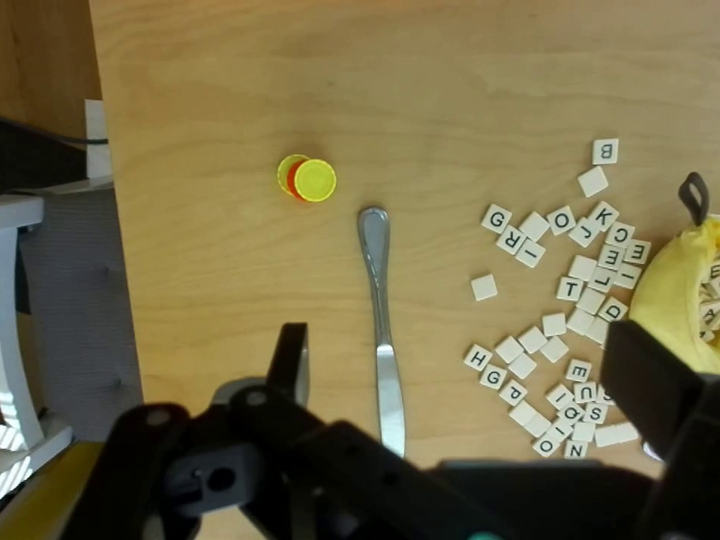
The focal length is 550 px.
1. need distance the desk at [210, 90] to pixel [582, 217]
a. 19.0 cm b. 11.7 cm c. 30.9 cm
c
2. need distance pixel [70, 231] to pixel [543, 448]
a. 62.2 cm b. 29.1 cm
a
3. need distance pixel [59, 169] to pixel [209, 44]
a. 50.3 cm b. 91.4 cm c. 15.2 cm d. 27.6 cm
b
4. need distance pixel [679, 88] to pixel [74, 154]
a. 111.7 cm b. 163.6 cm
a
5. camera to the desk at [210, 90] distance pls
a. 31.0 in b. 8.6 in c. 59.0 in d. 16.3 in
d
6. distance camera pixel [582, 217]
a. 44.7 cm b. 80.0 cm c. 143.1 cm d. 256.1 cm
a
